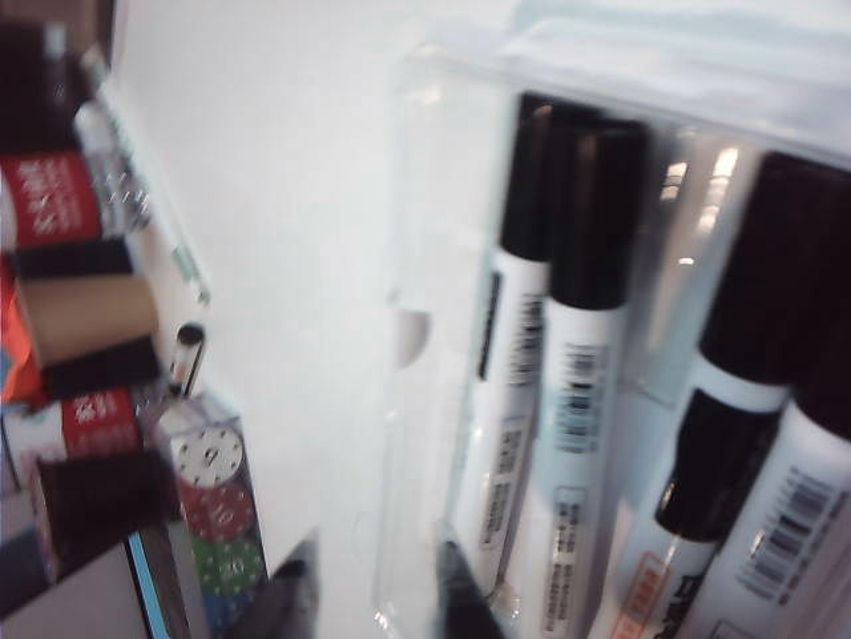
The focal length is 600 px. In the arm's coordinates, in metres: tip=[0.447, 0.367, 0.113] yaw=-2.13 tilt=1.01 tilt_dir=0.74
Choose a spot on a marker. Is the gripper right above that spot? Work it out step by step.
Marker: at (746, 365)
Going straight down, the gripper lands at: (598, 464)
Error right in the picture ≈ 0.026 m
Error up in the picture ≈ 0.032 m
Picture right, in the arm's axes = (cos(yaw), sin(yaw)) = (cos(-2.13), sin(-2.13)) = (-0.531, -0.848)
Picture up, in the arm's axes = (-sin(yaw), cos(yaw)) = (0.848, -0.531)
Move = error right × picture right + error up × picture up = 0.026 × (-0.531, -0.848) + 0.032 × (0.848, -0.531) = (0.013, -0.039) m
New position = tip + move = (0.447, 0.367) + (0.013, -0.039) = (0.460, 0.328) m
Distance to move = √(0.013² + (-0.039)²) = 0.041 m
Lined up (within 0.02 m)? 0.041 ≥ 0.02, so no
